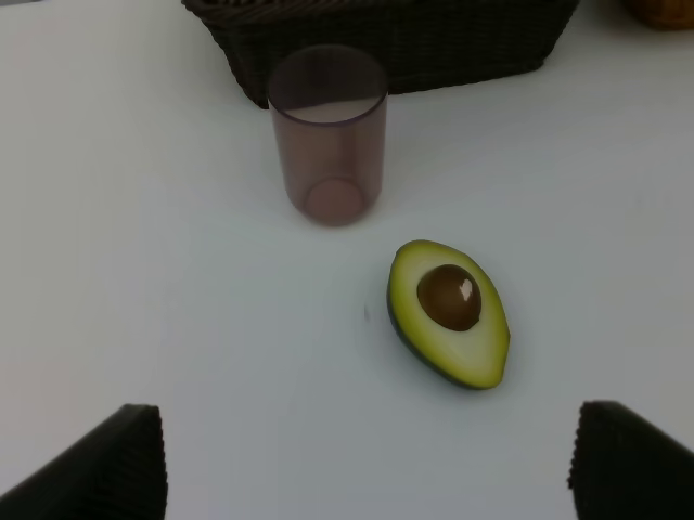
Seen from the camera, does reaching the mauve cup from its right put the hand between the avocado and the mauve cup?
Yes.
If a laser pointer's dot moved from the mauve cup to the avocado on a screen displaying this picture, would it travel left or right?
Right.
